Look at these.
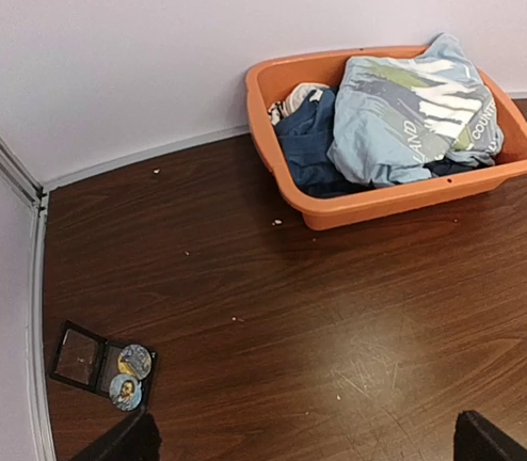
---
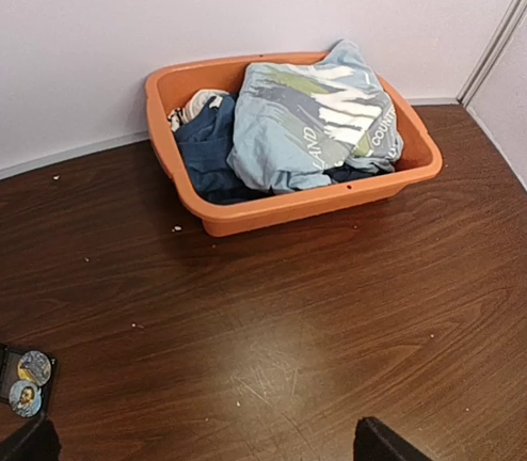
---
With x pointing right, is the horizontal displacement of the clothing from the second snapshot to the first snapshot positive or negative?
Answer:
positive
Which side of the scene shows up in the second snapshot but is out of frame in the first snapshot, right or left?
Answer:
right
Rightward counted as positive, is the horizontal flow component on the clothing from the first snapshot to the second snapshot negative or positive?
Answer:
negative
